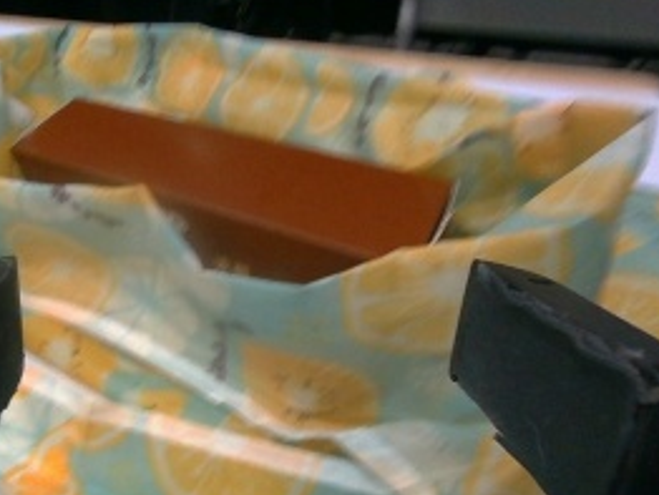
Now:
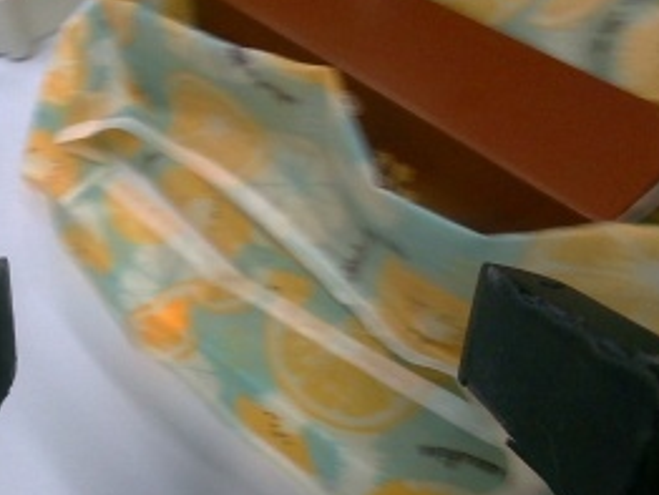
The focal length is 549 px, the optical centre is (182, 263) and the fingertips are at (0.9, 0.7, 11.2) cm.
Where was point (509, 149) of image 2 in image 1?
[315, 226]
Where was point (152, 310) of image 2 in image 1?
[28, 466]
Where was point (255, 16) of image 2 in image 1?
[75, 167]
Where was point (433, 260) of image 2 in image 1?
[273, 325]
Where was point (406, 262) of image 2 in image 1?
[253, 338]
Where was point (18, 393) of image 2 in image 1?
out of view
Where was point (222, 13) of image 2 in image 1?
[47, 173]
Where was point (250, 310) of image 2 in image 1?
[129, 436]
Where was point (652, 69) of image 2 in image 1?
[401, 147]
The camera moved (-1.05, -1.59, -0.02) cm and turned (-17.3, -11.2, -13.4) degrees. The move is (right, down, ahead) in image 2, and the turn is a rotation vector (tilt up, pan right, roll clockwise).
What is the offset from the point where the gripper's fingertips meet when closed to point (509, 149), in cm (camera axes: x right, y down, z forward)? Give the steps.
Same point in image 1: (315, 226)
Lens distortion: small
Corrected for the turn = (315, 226) rotated by (17.3, 11.2, 13.4) degrees = (475, 94)
Parallax in y = 94 − 149 = -55 px
Pixels from centre = 94 − 263 = -169 px
Depth = (focal length × move down − pixels from centre × move ahead) ÷ parallax = (549 × (-1.59) − (-169) × (-0.02)) ÷ (-55) = (-872.91 − 3.38) ÷ (-55) = -876.29 ÷ (-55) = 15.9 cm
Right of the camera = (x − centre x) × depth ÷ focal length = (509 − 182) × 15.9 ÷ 549 = 9.5 cm
Down from the camera = (y − centre y) × depth ÷ focal length = (149 − 263) × 15.9 ÷ 549 = -3.3 cm
From the fingertips = (right, down, depth) − fingertips = (9.5, -3.3, 15.9) − (0.9, 0.7, 11.2) = (8.6, -4.0, 4.7) cm
Between the fingers? no
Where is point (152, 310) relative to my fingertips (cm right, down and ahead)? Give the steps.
Same point in image 1: (28, 466)
Lens distortion: small
Corrected for the turn = (28, 466) rotated by (17.3, 11.2, 13.4) degrees = (124, 264)
Parallax in y = 264 − 310 = -46 px
Pixels from centre = 264 − 263 = 1 px
Depth = (focal length × move down − pixels from centre × move ahead) ÷ parallax = (549 × (-1.59) − 1 × (-0.02)) ÷ (-46) = (-872.91 − (-0.02)) ÷ (-46) = -872.89 ÷ (-46) = 19.0 cm
Right of the camera = (x − centre x) × depth ÷ focal length = (152 − 182) × 19.0 ÷ 549 = -1.0 cm
Down from the camera = (y − centre y) × depth ÷ focal length = (310 − 263) × 19.0 ÷ 549 = 1.6 cm
From the fingertips = (right, down, depth) − fingertips = (-1.0, 1.6, 19.0) − (0.9, 0.7, 11.2) = (-1.9, 0.9, 7.8) cm
Between the fingers? no
